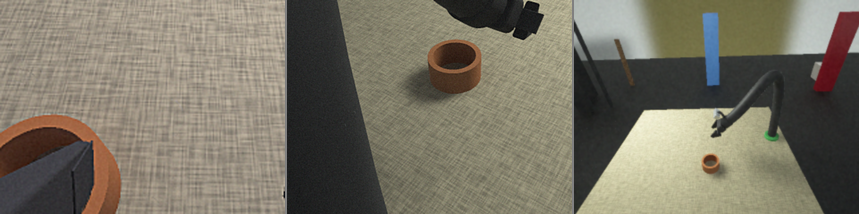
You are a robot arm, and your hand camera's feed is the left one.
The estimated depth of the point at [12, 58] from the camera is 328 millimetres.
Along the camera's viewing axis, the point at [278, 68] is 286 millimetres out.
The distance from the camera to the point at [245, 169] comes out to 258 millimetres.
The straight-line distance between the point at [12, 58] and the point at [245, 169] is 247 millimetres.
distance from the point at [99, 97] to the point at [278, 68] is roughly 177 millimetres
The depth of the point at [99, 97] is 300 millimetres.
